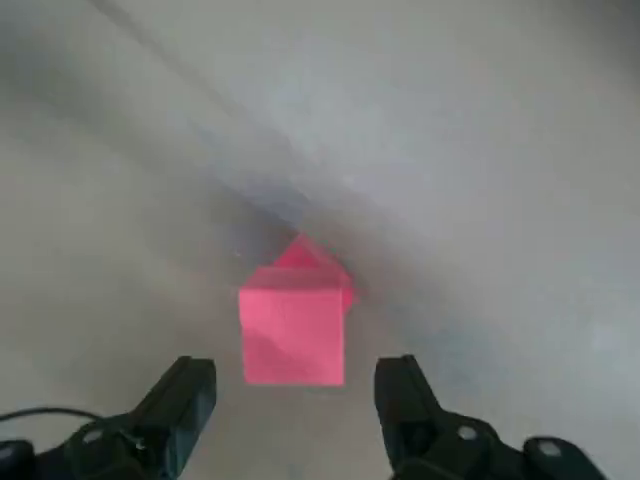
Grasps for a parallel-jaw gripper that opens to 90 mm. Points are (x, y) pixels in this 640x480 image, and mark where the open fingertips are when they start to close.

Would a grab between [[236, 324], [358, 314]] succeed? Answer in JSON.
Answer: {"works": true}

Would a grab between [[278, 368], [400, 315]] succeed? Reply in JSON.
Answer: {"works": false, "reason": "finger_hits_object"}

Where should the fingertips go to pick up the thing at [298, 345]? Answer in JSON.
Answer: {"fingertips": [[235, 312], [358, 312]]}

